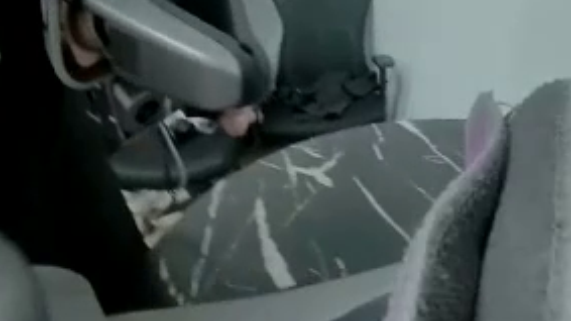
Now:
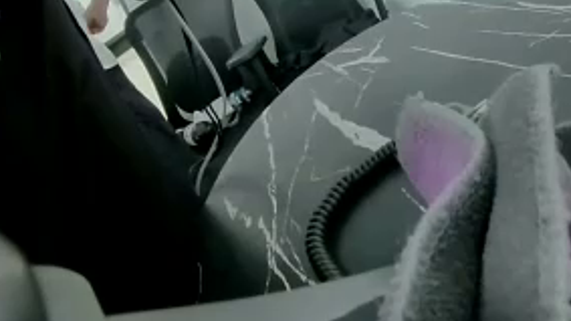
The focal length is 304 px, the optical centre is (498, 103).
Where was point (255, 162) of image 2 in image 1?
[194, 236]
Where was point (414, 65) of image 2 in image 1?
[345, 205]
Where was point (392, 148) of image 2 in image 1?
hidden
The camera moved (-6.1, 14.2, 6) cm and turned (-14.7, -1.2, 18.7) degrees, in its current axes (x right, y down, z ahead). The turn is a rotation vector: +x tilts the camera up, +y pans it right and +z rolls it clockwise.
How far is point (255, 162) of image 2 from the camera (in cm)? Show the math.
Match in image 1: (194, 236)
Lens distortion: too large to triangulate
Estimated depth ≈ 26.1 cm
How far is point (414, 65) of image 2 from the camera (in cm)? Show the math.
Match in image 1: (345, 205)
Lens distortion: too large to triangulate
Estimated depth ≈ 35.6 cm
